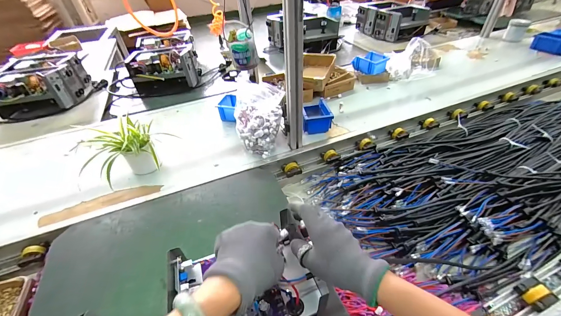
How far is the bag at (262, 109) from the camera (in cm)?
81.2
